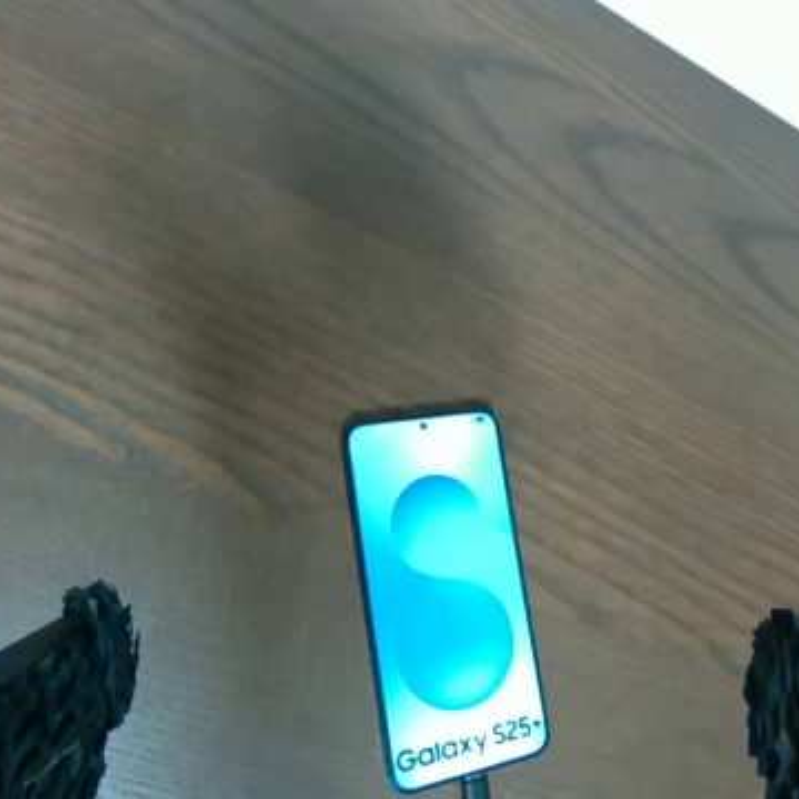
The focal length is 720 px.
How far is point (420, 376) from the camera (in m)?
0.345
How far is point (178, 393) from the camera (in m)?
0.304
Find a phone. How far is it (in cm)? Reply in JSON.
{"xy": [427, 476], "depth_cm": 32.6}
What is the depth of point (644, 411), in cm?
38.8
